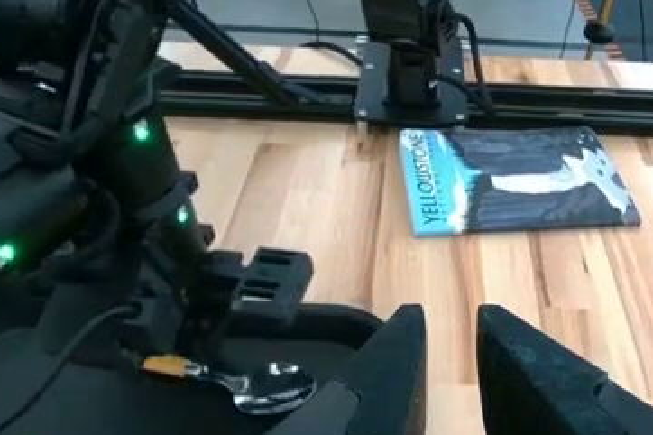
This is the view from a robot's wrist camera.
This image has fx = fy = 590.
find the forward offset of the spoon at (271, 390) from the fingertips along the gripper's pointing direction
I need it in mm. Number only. 247
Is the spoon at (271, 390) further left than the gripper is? Yes
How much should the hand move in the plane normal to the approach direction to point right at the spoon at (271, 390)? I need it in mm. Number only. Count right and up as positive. [-101, -197]
